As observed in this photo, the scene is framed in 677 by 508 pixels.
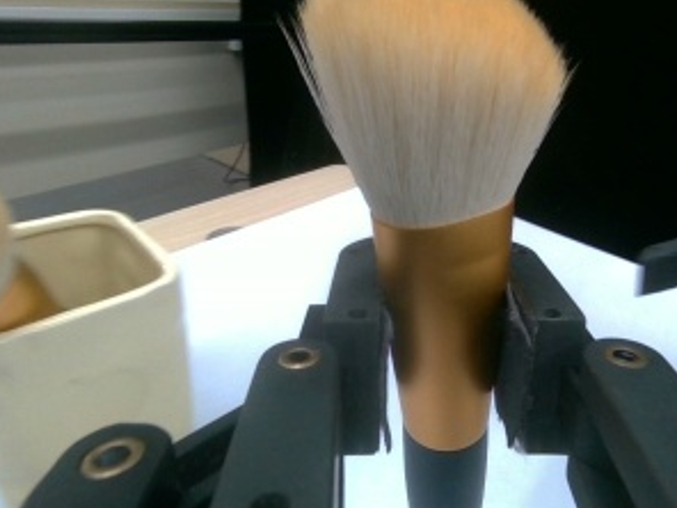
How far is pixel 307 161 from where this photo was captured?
5.071 feet

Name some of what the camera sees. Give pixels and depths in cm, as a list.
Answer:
- makeup brush (440, 202): 7.5 cm

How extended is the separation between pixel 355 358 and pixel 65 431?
180mm

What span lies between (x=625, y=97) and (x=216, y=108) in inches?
52.66

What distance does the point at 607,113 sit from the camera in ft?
2.643

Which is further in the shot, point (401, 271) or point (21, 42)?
point (21, 42)

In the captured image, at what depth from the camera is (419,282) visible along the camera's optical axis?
8.2cm

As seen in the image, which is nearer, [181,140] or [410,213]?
[410,213]

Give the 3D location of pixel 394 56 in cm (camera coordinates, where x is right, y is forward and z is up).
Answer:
(0.8, 6.6, 2.7)

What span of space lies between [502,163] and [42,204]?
1.620 metres

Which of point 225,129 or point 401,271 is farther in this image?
point 225,129

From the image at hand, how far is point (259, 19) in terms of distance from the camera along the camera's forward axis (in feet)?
4.105

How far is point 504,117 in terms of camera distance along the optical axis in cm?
6.9

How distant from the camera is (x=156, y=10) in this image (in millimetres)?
1321

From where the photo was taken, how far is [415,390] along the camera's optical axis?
0.094m

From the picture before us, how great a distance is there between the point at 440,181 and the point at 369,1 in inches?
1.06

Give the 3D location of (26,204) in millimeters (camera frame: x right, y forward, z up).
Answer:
(-838, 1420, 133)

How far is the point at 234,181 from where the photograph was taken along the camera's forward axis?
2.003m
